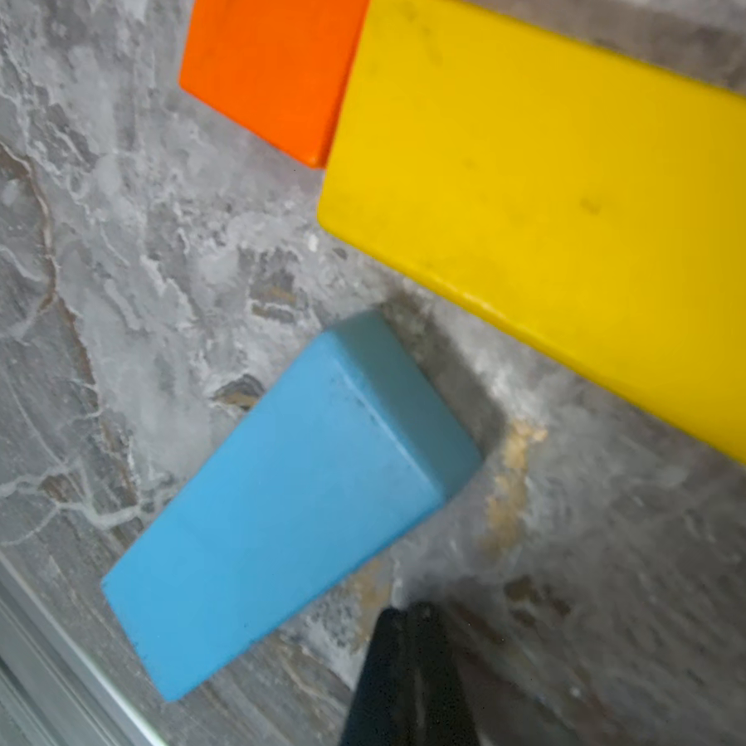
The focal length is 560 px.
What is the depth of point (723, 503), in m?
0.07
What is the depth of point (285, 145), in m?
0.08
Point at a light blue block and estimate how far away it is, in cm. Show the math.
Pixel: (340, 461)
Endpoints: (224, 442), (331, 586)
Apparent span = √((331 - 224)² + (586 - 442)²) = 179 px
True span ≈ 2.7 cm
Distance = focal length · true span / apparent span = 560 · 2.7 / 179 = 8.4 cm
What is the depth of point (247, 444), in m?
0.09
